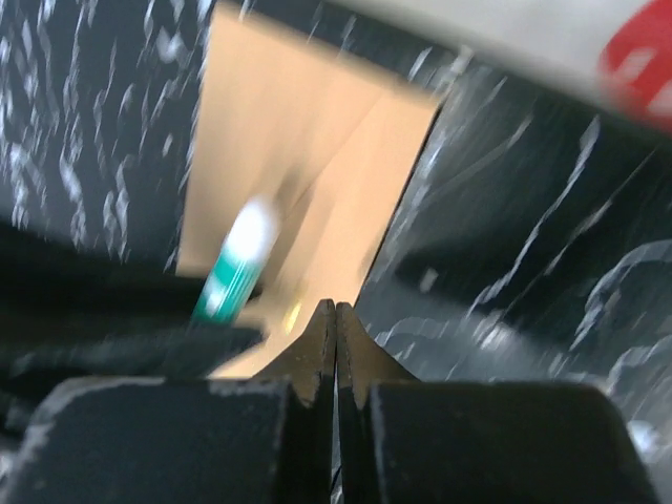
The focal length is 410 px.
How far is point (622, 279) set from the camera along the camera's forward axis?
0.120 meters

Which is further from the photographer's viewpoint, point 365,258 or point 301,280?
point 301,280

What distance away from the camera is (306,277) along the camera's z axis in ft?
0.616

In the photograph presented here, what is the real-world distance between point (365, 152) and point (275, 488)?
13.1 cm

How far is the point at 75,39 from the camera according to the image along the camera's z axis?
235mm

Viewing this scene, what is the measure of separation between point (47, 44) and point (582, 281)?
31.7 cm

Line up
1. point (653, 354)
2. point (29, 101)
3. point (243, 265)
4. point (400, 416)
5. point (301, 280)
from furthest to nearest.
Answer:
point (29, 101) > point (301, 280) > point (243, 265) > point (653, 354) > point (400, 416)

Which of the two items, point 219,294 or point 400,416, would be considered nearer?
point 400,416

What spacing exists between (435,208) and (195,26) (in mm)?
135

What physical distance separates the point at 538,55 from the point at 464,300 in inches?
3.20

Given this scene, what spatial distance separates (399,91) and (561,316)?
91mm

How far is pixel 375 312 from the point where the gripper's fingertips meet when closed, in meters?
0.029

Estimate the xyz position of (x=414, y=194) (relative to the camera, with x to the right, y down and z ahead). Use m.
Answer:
(0.027, -0.022, 0.148)

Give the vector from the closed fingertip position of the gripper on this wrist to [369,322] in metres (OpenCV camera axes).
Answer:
(0.014, 0.009, 0.027)

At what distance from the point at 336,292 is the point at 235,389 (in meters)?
0.146

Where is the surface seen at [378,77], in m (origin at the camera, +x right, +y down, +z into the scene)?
(0.013, -0.062, 0.142)

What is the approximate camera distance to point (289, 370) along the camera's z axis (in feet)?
0.281

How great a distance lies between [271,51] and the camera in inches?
6.39

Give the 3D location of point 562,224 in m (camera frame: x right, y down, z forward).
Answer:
(0.067, -0.010, 0.124)

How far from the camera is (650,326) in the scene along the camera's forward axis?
119 millimetres

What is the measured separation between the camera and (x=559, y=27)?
0.106m

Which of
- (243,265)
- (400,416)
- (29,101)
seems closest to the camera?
(400,416)

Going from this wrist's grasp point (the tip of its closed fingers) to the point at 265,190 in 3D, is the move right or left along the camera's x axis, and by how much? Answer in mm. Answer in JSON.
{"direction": "left", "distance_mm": 32}

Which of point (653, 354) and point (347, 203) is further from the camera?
point (347, 203)

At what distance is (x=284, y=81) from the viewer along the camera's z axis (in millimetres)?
163

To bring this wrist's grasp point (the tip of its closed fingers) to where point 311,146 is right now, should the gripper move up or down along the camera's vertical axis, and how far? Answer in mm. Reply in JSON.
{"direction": "up", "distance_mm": 63}

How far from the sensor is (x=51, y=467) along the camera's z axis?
30 mm
